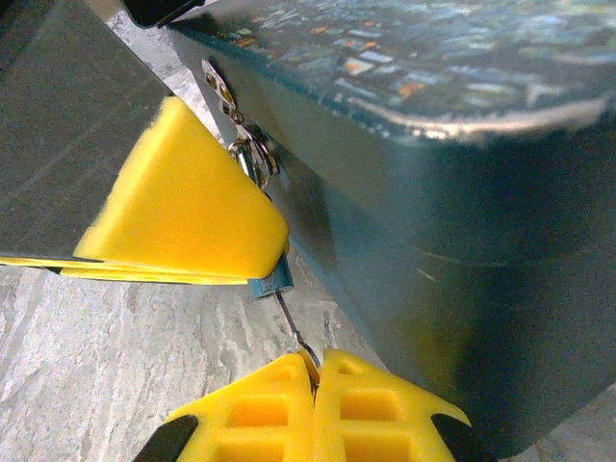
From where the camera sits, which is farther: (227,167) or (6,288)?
(6,288)

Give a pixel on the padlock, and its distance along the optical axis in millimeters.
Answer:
(272, 279), 90 millimeters

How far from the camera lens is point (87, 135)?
69 millimetres

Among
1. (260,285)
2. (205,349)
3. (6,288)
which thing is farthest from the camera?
(6,288)

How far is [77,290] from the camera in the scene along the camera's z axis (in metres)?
0.239

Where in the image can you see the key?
(294, 327)

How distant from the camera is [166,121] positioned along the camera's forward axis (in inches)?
2.78

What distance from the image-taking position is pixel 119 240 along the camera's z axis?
6.8cm

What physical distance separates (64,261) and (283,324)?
0.308ft

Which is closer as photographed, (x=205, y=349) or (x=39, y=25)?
(x=39, y=25)

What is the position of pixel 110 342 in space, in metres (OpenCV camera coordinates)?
(-0.102, 0.057, 0.190)

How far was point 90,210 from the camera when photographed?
0.220ft

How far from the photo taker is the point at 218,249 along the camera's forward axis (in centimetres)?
7.9

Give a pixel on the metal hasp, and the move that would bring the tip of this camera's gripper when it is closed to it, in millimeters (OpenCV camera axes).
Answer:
[243, 155], offset (-18, -54, 1)

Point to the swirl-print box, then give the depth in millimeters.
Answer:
[433, 192], 40 millimeters

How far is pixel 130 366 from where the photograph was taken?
17.2cm

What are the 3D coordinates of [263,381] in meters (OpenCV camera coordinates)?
(-0.009, 0.030, 0.076)

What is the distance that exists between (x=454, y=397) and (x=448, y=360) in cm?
1.2

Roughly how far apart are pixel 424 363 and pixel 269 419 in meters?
0.032

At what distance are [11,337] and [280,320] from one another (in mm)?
199

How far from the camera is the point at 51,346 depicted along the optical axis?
0.210 metres
